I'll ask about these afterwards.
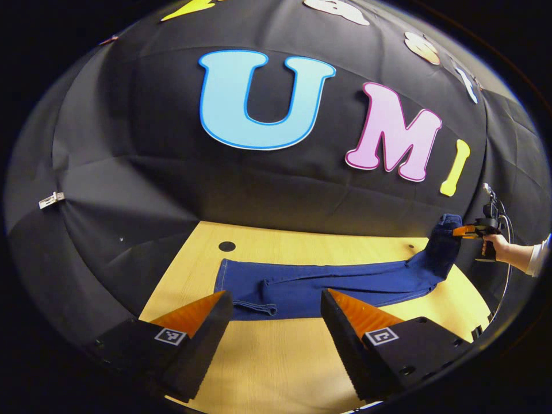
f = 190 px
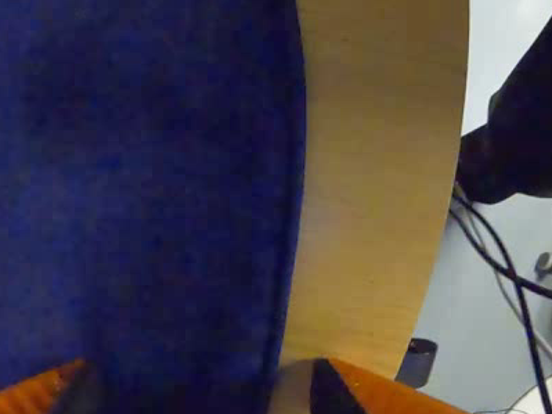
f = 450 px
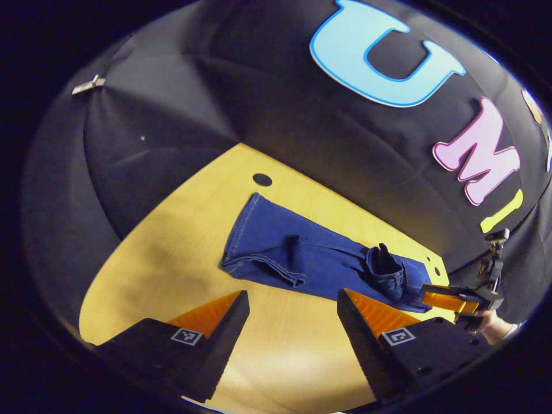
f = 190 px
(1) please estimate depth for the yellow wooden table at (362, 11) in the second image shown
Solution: approximately 14.8 cm
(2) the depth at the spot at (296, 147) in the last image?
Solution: approximately 46.7 cm
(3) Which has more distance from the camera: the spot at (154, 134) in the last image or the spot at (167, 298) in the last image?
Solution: the spot at (154, 134) in the last image
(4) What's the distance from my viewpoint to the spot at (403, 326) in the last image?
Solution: approximately 6.3 cm
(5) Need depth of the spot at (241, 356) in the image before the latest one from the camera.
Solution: approximately 14.2 cm
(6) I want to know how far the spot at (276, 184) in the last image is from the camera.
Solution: approximately 45.7 cm
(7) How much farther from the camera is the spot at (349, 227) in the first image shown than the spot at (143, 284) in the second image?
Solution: 49.2 cm
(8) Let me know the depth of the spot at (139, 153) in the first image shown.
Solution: approximately 42.6 cm
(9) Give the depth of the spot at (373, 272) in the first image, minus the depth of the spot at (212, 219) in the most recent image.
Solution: 16.7 cm
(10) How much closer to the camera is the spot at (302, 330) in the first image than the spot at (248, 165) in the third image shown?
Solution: 17.5 cm
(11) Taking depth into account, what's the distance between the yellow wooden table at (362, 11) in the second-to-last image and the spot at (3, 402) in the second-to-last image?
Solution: approximately 19.0 cm
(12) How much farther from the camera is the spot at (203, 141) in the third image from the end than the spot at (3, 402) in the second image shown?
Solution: 33.1 cm
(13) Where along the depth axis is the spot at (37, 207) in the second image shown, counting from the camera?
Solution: approximately 13.5 cm
